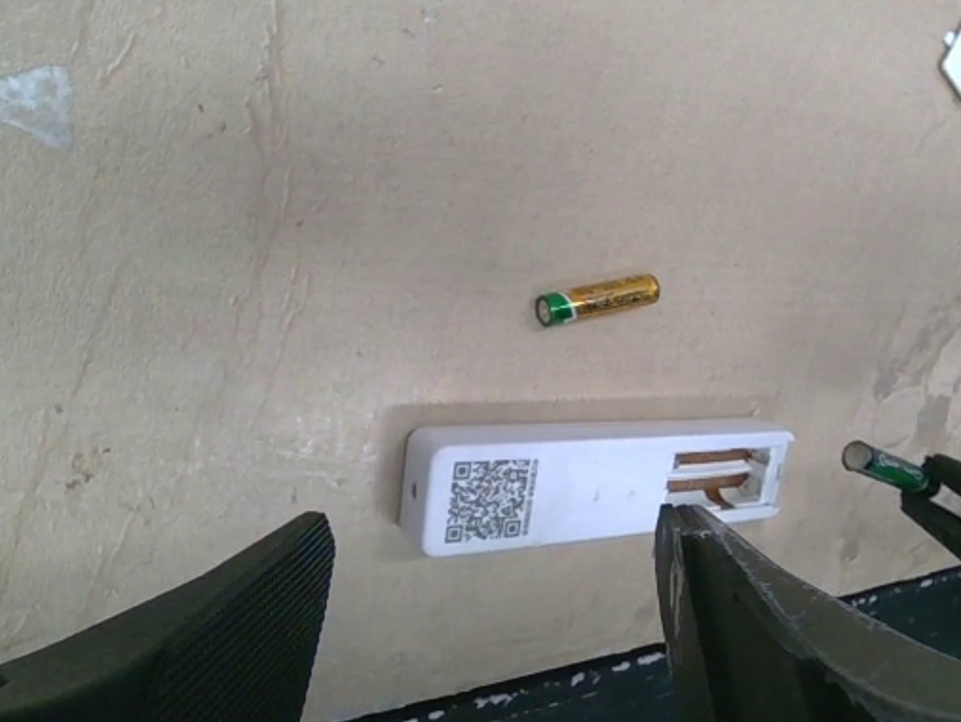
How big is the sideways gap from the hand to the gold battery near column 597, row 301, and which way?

Right 2.4 cm

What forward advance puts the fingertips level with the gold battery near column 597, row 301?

Approximately 11.2 cm

